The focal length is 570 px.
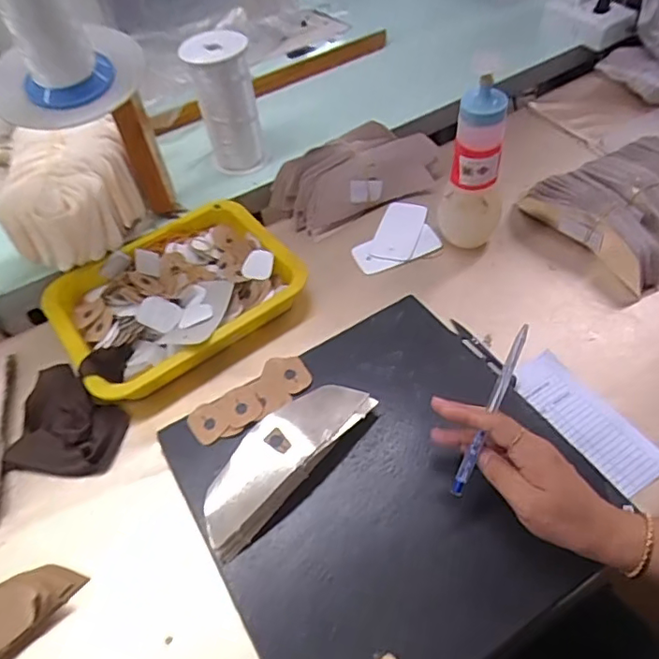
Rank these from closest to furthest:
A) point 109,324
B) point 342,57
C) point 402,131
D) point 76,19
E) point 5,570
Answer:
1. point 76,19
2. point 5,570
3. point 109,324
4. point 402,131
5. point 342,57

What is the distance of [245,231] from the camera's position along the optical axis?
2.230ft

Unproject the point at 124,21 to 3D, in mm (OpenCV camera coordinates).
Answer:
(-264, -397, 736)

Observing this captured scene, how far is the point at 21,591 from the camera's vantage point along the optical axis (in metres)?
0.464

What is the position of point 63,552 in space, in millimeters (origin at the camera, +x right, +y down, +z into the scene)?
(-232, 195, 497)

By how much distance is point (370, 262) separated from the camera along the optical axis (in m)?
0.682

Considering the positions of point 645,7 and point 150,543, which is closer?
point 150,543

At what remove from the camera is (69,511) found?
1.706ft

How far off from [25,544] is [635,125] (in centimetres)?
87.1

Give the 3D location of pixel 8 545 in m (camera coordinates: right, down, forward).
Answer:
(-0.284, 0.191, 0.504)

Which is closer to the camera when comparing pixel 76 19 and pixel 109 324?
pixel 76 19

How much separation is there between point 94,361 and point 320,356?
0.226 m

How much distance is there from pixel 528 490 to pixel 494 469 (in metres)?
0.031

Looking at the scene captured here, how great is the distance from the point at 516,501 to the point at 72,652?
363 mm

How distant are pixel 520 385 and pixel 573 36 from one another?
632mm

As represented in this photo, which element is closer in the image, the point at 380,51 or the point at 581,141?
the point at 581,141

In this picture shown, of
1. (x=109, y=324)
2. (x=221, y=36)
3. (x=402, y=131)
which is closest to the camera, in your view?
(x=109, y=324)

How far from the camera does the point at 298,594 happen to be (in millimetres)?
434

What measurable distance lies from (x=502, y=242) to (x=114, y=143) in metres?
0.463

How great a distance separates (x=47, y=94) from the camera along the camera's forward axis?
0.454 meters

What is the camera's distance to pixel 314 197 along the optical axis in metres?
0.703

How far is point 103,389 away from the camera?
0.548 metres

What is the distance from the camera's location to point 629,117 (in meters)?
0.788
